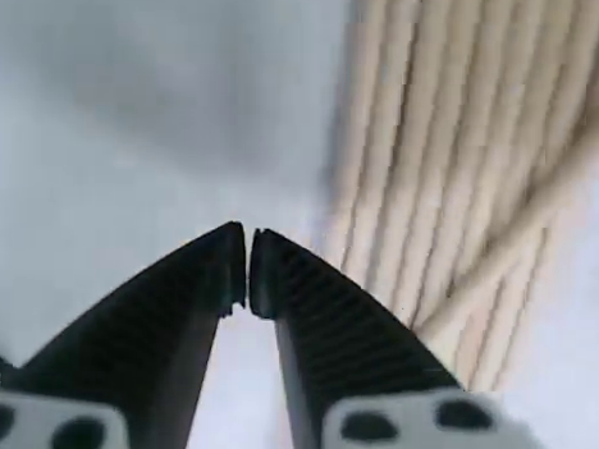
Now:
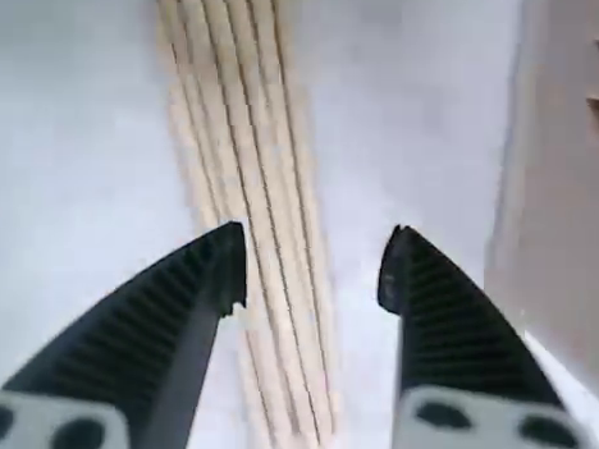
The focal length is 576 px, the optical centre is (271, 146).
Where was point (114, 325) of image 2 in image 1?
on the gripper
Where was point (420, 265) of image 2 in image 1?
on the gripper
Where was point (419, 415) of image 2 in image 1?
on the gripper
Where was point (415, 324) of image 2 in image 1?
on the gripper
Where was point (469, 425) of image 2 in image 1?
on the gripper
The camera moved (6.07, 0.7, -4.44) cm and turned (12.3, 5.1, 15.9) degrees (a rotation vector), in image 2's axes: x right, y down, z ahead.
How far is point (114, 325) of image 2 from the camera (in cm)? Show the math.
Match in image 1: it moves with the camera, so can't triangulate
Estimated depth ≈ 9.8 cm
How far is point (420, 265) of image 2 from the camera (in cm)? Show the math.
Match in image 1: it moves with the camera, so can't triangulate
Estimated depth ≈ 11.4 cm
